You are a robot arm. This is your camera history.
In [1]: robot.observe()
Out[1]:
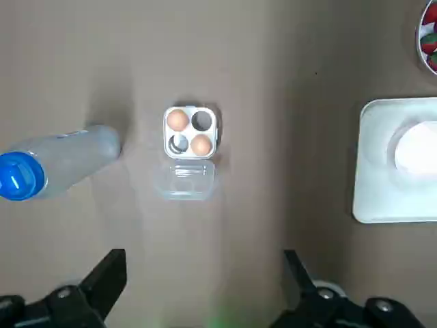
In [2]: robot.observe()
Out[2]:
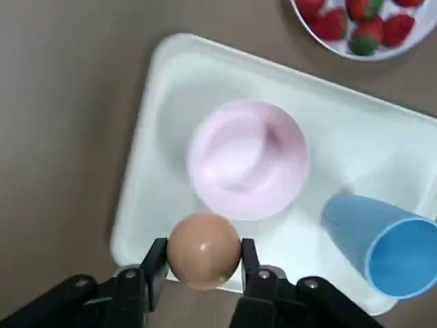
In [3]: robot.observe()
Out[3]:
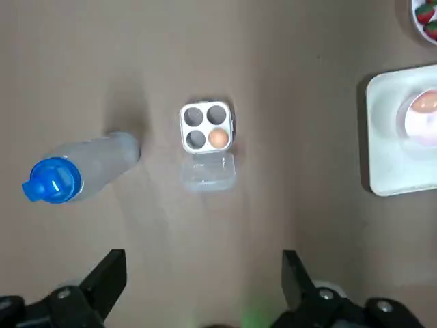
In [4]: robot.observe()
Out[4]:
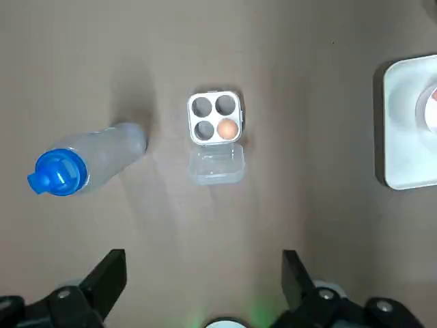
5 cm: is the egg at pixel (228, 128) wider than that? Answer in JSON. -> {"answer": false}
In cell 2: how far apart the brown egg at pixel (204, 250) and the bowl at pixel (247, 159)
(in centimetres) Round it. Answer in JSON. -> {"answer_cm": 16}
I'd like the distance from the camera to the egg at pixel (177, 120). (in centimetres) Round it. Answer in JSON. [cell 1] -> {"answer_cm": 50}
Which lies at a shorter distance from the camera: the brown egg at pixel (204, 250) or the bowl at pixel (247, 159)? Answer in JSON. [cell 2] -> {"answer": "brown egg"}
